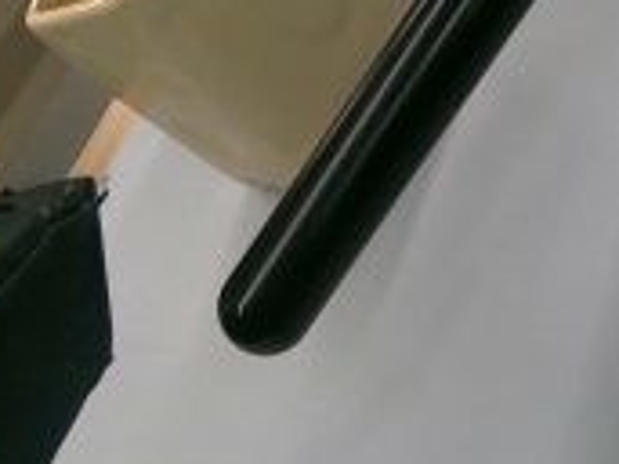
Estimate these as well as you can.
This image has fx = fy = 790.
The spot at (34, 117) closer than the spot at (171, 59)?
No.
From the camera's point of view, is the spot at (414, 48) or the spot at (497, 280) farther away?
spot at (497, 280)
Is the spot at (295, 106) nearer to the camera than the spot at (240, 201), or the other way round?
spot at (295, 106)
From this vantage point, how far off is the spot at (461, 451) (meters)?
0.206
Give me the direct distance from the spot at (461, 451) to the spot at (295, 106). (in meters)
0.115
